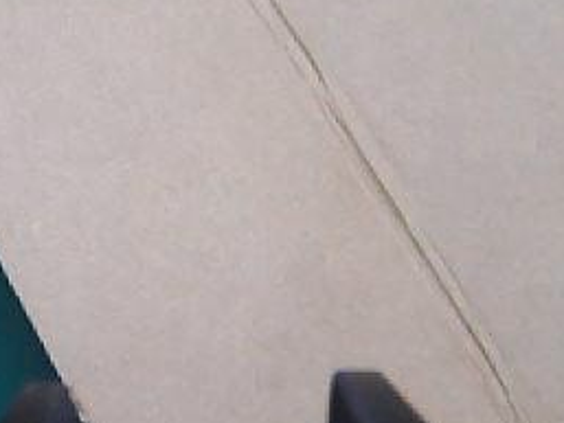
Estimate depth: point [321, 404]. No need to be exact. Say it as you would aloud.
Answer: Twenty-nine centimetres
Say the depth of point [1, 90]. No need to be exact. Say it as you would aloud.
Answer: Thirty centimetres
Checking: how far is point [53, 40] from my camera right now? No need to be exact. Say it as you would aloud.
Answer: Thirty centimetres
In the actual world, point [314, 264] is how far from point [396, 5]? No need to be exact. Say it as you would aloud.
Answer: Seven centimetres
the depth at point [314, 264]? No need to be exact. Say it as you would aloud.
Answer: Twenty-nine centimetres
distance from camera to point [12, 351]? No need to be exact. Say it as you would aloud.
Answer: Thirty centimetres
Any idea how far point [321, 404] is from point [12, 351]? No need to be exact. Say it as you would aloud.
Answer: Nine centimetres
